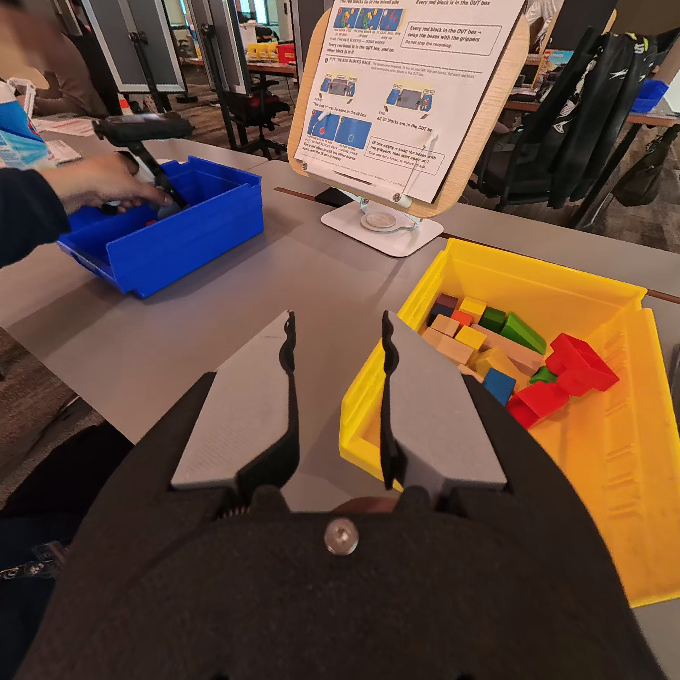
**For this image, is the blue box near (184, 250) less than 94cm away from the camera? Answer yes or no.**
yes

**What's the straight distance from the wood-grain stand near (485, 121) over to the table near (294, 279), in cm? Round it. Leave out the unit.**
34

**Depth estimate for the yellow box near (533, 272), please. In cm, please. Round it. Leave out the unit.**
35

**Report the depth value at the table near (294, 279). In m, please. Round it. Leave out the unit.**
0.48

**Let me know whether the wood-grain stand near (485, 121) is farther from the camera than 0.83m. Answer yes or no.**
no

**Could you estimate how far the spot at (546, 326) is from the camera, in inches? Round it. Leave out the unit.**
15

